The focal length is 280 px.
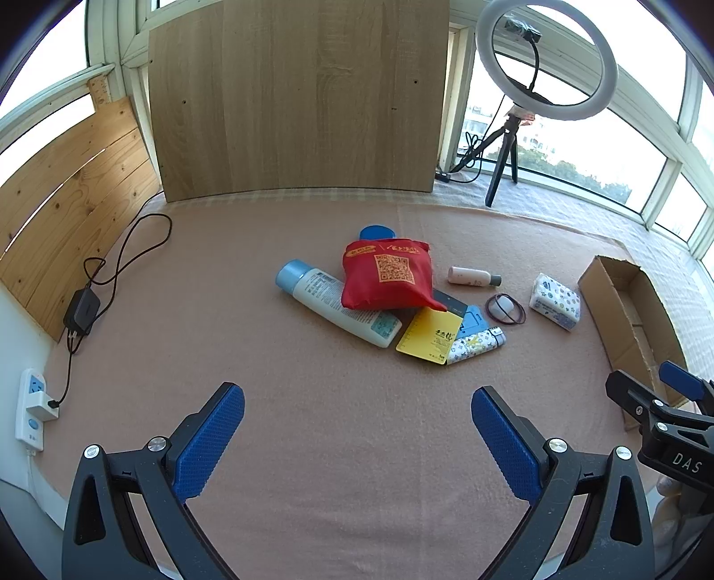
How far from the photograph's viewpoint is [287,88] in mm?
341

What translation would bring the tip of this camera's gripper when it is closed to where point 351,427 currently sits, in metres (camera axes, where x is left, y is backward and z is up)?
(0.006, -0.097, -0.074)

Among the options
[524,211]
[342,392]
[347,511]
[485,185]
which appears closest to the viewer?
[347,511]

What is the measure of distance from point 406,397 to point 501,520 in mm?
159

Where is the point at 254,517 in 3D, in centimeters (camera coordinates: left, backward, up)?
(8.9, -17.0, -18.2)

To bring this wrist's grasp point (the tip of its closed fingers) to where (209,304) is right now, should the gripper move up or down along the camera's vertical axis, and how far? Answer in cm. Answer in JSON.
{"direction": "up", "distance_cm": 3.6}

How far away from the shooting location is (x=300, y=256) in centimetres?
35.6

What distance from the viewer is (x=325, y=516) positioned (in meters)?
0.177

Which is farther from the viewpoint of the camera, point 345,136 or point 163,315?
point 345,136

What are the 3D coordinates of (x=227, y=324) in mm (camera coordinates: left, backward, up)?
(149, -288, -22)

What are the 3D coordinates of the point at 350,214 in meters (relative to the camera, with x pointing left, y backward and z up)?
(0.014, -0.418, 0.143)

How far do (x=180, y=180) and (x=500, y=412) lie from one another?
0.616m

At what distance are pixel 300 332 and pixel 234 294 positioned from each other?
0.105 metres

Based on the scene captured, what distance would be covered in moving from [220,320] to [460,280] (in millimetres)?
292

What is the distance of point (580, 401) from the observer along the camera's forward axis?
0.233 m

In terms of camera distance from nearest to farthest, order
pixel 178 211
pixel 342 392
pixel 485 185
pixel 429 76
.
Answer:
pixel 342 392 < pixel 429 76 < pixel 178 211 < pixel 485 185

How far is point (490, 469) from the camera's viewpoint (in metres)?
0.200

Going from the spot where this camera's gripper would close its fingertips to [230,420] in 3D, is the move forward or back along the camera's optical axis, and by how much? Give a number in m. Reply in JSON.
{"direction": "back", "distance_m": 0.039}

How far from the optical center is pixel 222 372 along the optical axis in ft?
0.829

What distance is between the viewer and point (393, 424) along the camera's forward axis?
0.756 feet

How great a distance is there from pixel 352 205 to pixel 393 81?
232mm

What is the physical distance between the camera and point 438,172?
1.691 feet

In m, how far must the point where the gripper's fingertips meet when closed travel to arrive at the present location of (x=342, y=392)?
0.127

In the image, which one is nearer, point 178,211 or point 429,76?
point 429,76

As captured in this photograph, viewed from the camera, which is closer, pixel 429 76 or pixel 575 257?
pixel 429 76

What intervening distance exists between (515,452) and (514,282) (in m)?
0.331

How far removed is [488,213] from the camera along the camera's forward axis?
1.442 ft
